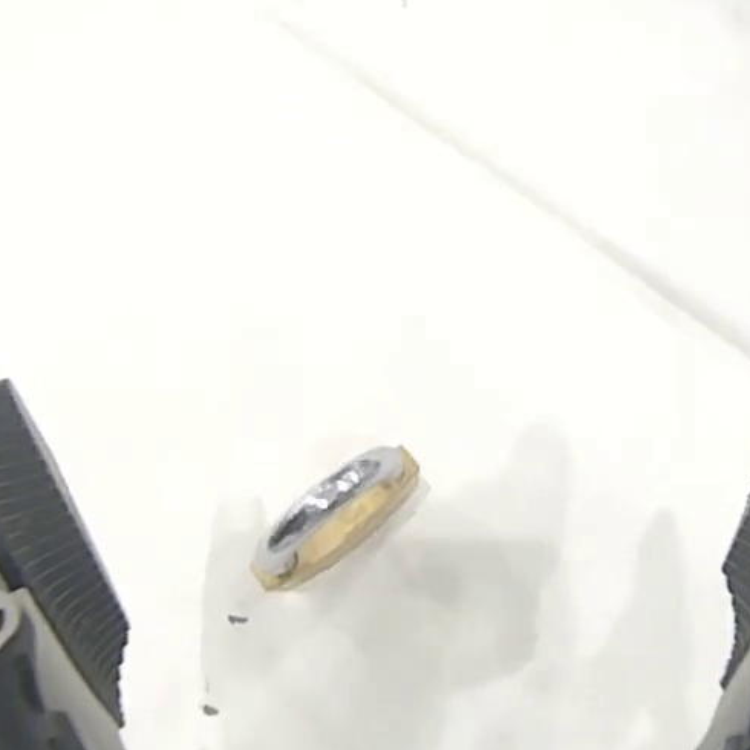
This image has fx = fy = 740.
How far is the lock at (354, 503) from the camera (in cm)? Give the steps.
Physical size ~ 5.1 cm
Edge pixels: (254, 575), (414, 461)
Apparent size = sqrt((414 - 254)**2 + (575 - 461)**2) = 196 px
Depth = focal length * physical size / apparent size = 740 * 5.1 / 196 = 19.3 cm
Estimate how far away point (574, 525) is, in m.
0.203
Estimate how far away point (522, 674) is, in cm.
19.4
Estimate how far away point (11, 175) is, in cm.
22.0
